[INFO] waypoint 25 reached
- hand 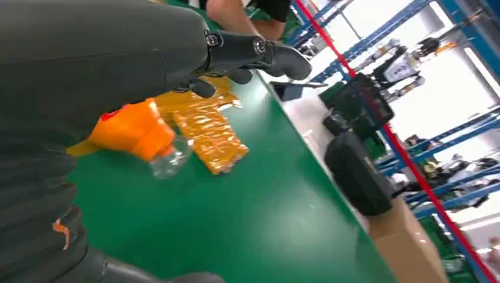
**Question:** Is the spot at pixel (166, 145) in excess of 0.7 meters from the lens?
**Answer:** no

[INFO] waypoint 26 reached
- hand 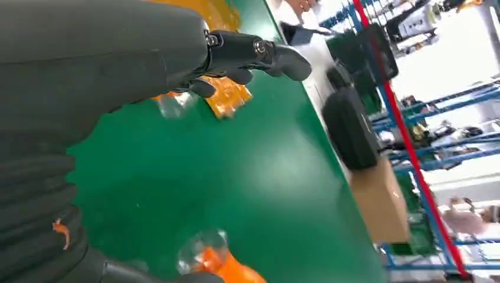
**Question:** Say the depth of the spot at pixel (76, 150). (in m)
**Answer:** 0.237 meters

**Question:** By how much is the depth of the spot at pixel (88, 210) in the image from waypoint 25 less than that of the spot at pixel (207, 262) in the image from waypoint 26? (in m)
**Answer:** 0.038 meters

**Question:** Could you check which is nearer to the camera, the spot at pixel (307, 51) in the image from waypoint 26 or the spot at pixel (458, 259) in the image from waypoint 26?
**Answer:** the spot at pixel (307, 51) in the image from waypoint 26

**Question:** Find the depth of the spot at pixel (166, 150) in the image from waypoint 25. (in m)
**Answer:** 0.323 meters

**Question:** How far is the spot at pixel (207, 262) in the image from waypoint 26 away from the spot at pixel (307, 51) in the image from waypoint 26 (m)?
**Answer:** 0.885 meters

